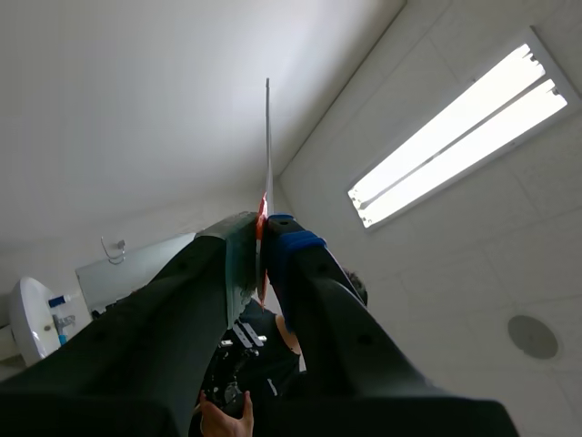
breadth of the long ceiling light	0.24 meters
